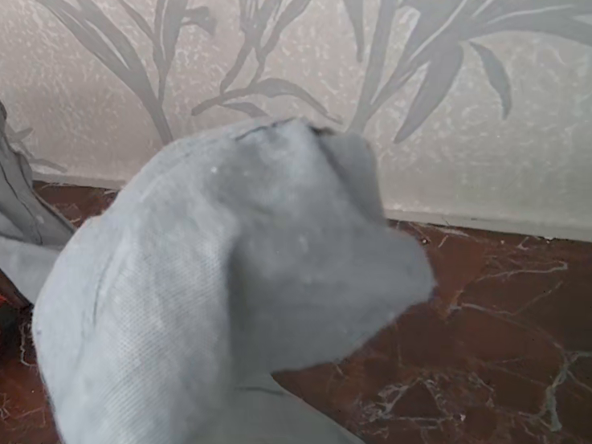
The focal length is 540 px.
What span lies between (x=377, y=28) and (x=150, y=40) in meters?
0.30

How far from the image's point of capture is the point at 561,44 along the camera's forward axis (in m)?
0.64

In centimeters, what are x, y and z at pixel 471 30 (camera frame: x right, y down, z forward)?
(17.3, -19.1, 64.3)

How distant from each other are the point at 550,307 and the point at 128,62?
0.58 m

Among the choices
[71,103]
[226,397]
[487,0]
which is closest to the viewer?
[226,397]

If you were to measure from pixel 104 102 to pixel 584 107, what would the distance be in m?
0.61

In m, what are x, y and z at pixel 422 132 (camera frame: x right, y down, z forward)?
(0.142, -0.105, 0.737)

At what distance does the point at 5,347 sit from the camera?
687mm

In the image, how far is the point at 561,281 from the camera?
699 mm

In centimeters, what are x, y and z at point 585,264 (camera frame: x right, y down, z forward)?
(29.0, 3.8, 71.3)

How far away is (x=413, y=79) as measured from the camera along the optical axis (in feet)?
2.28

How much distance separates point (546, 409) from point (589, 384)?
4.8 centimetres

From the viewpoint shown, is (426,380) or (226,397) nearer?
(226,397)

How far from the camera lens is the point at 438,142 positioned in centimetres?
74.2

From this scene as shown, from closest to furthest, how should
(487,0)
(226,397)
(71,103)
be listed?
1. (226,397)
2. (487,0)
3. (71,103)

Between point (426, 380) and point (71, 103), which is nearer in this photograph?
point (426, 380)

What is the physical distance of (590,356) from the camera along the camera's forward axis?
638 mm

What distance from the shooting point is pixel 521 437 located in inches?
23.08

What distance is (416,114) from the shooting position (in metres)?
0.72

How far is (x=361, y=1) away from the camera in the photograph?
643 mm

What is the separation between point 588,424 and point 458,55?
34.9cm

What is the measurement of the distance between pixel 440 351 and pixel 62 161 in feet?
2.25
